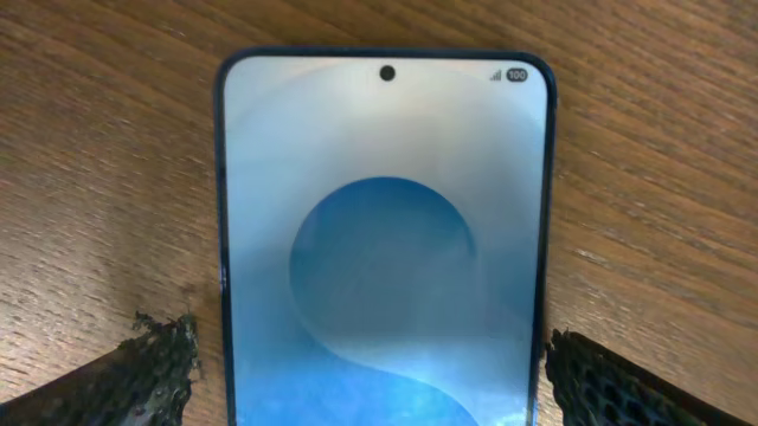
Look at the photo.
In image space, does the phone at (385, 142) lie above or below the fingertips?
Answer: above
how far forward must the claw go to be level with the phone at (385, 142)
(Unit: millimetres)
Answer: ~11 mm
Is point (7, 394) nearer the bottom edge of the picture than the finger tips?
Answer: yes
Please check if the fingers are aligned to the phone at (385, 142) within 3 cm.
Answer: no
